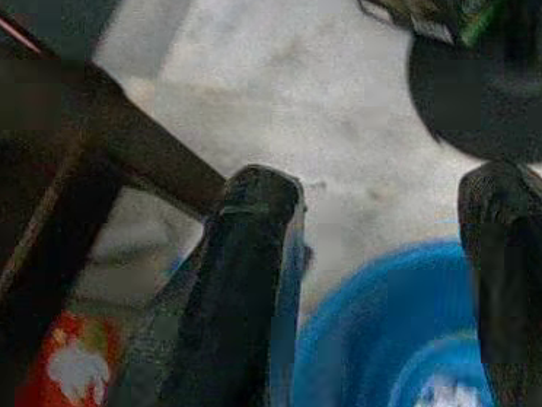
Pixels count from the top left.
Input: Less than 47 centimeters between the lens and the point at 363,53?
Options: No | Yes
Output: No
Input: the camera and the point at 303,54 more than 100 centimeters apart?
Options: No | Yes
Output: No
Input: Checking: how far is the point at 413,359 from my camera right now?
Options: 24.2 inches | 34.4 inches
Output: 24.2 inches
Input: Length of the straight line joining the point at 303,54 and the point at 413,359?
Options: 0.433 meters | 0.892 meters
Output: 0.433 meters
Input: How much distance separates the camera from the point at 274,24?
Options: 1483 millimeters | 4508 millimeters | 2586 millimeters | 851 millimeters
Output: 851 millimeters
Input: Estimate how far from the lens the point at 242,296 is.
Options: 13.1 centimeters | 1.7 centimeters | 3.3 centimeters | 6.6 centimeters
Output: 6.6 centimeters
